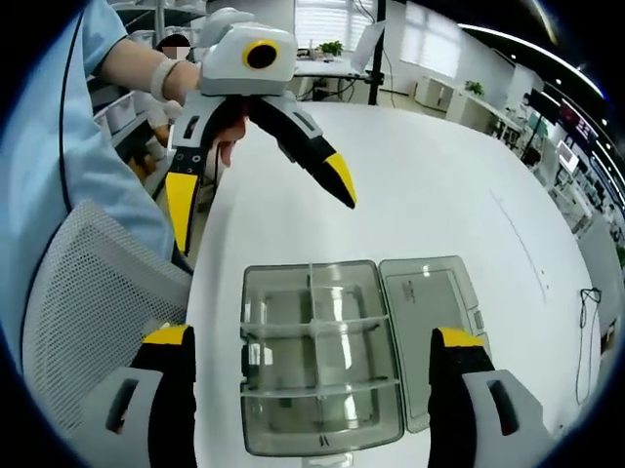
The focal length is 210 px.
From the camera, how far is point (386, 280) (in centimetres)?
18.4

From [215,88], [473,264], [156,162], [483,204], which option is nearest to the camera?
[215,88]

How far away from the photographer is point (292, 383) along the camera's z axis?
150 millimetres

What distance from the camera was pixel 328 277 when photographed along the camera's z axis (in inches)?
7.54

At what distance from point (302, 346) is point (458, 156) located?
22.29 inches

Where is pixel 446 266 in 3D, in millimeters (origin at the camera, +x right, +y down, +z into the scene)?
(149, 31, 195)

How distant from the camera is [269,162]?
13.66 inches

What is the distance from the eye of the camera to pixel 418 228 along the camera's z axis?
26.2 centimetres

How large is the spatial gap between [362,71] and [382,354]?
2.679 feet

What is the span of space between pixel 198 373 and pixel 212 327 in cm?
5.4

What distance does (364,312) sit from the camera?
189 millimetres

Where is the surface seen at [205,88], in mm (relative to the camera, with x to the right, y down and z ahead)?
(-81, -113, 108)

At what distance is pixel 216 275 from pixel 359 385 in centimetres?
18.9

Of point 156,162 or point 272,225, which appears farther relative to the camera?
point 156,162

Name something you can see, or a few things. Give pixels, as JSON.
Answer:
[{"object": "mesh chair", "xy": [99, 293]}]

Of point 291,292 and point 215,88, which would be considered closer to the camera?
point 215,88

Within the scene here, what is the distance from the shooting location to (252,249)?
237 mm

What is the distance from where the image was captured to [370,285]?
18.0cm
